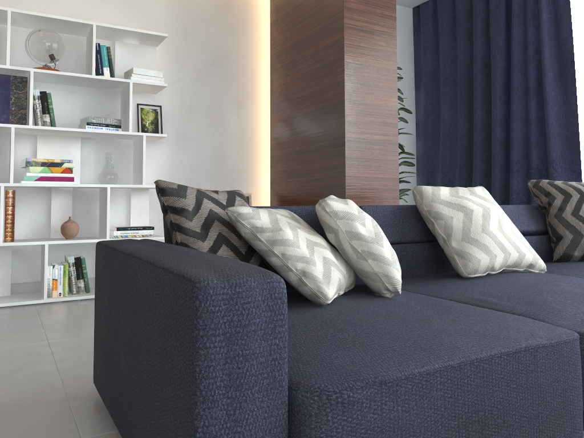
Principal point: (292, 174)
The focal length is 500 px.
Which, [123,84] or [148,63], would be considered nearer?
[123,84]

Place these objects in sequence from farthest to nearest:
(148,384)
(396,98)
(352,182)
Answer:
(396,98), (352,182), (148,384)

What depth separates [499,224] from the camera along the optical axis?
2128 mm

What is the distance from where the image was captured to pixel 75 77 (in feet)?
10.8

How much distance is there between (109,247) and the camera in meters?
1.48

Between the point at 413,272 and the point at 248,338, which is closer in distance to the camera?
the point at 248,338

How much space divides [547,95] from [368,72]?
146 centimetres

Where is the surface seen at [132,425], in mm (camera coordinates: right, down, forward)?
(-370, 583, 1170)

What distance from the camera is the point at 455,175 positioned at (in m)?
4.55

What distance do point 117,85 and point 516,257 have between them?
2768 millimetres

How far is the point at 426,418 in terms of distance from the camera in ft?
3.21

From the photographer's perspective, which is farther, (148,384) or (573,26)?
(573,26)

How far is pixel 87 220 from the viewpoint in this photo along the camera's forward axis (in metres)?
3.54

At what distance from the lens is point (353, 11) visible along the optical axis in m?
3.35

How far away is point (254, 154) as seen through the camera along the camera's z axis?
4223 mm

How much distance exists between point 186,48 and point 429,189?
98.7 inches

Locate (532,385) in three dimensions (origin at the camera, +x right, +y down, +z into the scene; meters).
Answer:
(0.55, 0.48, 1.15)

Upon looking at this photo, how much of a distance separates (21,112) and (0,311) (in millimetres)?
1206

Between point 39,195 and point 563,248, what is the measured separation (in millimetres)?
3195

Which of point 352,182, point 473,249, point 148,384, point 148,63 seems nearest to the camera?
point 148,384

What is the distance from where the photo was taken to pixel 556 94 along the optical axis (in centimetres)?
375

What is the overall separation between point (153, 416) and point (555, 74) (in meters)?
3.76

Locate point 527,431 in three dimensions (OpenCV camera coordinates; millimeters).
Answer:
(530, 578, 1132)
